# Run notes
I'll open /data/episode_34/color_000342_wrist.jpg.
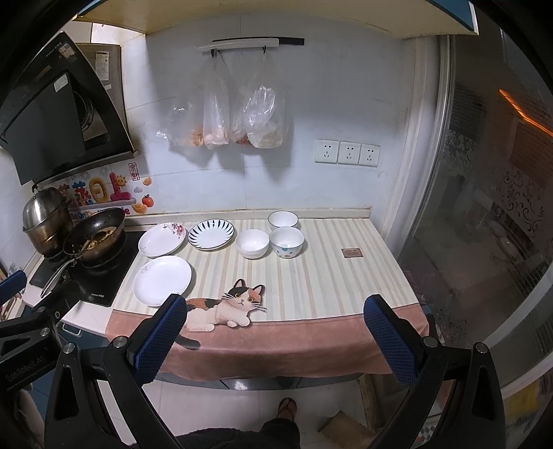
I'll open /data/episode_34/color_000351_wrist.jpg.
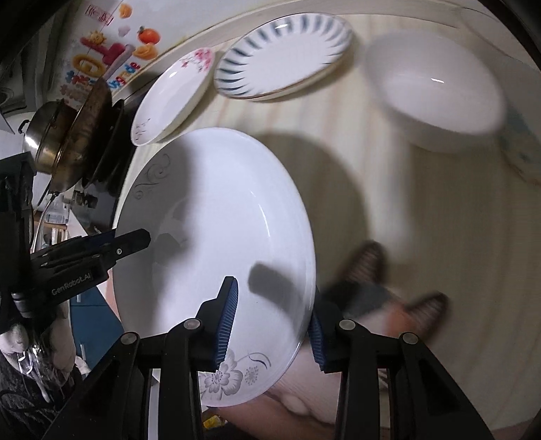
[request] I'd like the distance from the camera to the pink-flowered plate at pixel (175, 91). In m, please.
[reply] 0.337 meters
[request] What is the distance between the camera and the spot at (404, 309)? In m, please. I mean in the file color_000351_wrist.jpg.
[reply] 0.126 meters
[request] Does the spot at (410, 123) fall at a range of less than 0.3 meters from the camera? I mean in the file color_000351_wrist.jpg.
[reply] yes
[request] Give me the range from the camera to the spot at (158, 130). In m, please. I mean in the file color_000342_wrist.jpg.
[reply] 0.595 meters
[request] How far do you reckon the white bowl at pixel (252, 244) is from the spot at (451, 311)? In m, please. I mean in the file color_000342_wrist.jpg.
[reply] 0.776 meters
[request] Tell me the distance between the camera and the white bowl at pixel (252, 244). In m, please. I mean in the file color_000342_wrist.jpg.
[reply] 0.758 meters
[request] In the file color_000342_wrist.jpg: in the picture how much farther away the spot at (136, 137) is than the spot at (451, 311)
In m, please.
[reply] 0.120 meters
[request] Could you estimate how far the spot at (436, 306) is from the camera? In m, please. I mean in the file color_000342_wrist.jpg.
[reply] 0.601 meters
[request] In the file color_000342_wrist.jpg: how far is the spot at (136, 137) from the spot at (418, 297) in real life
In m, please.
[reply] 1.307 meters
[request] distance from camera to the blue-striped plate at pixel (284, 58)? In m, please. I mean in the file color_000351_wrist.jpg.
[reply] 0.225 meters
